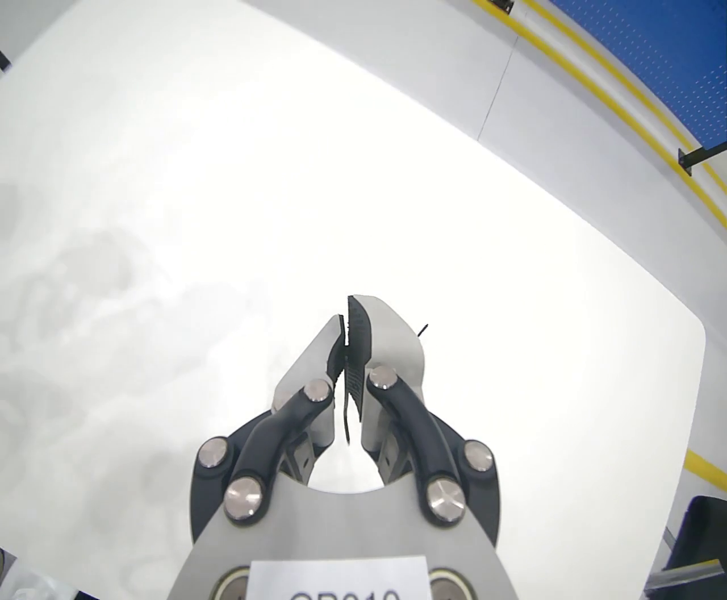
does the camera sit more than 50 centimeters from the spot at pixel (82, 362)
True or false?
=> false
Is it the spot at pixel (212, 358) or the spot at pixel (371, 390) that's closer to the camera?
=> spot at pixel (371, 390)
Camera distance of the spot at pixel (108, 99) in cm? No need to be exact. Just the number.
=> 27
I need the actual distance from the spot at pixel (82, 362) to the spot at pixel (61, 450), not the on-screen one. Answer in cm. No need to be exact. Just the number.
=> 7
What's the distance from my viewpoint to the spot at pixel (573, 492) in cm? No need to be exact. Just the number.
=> 30
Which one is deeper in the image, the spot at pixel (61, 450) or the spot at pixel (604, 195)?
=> spot at pixel (604, 195)
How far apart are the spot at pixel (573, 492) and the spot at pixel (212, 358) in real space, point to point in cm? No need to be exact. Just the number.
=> 43
